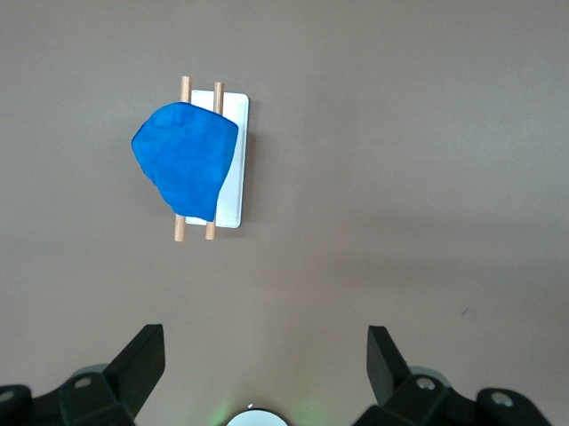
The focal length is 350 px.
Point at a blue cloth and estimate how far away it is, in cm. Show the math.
Location: (184, 145)
Endpoints: (131, 142), (227, 172)
Size in pixels = √((227 - 131)² + (172 - 142)²) = 101 px
Actual size ≈ 14.1 cm
Depth = focal length · actual size / size in pixels = 350 · 14.1 / 101 = 48.9 cm
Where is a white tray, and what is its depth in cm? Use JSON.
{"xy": [236, 102], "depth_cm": 60.9}
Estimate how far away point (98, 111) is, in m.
0.624
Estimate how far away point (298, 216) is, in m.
0.643
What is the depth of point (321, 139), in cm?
61.9
